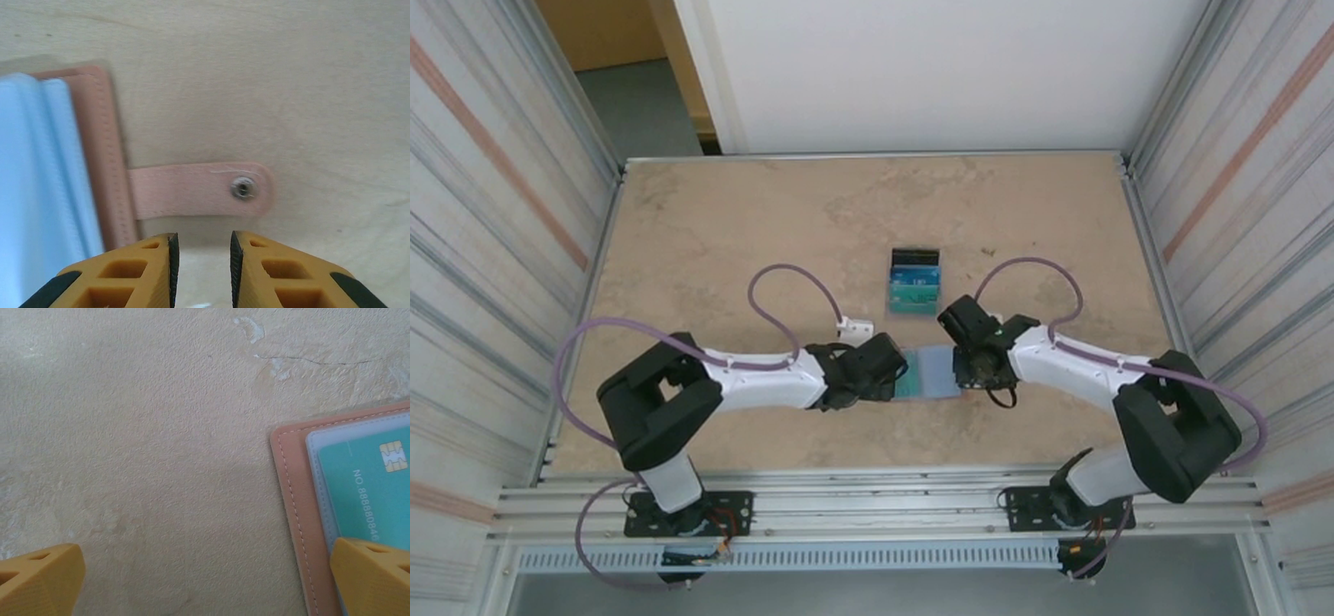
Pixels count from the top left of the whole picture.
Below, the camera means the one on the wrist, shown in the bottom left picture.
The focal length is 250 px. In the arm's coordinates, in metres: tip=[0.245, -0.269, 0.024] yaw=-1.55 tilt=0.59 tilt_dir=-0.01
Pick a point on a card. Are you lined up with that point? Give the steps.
Card: pixel (368, 491)
Where the gripper would land: (203, 546)
Offset right in the picture ≈ 0.062 m
Offset up in the picture ≈ 0.023 m
Picture right, in the arm's axes = (cos(yaw), sin(yaw)) = (cos(-1.55), sin(-1.55)) = (0.021, -1.000)
Picture up, in the arm's axes = (-sin(yaw), cos(yaw)) = (1.000, 0.021)
Move = offset right × picture right + offset up × picture up = 0.062 × (0.021, -1.000) + 0.023 × (1.000, 0.021) = (0.024, -0.062) m
Goal = tip + move = (0.245, -0.269) + (0.024, -0.062) = (0.269, -0.331) m
Length of the move = √(0.024² + (-0.062)²) = 0.066 m
Lined up (within 0.02 m)? 0.066 ≥ 0.02, so no
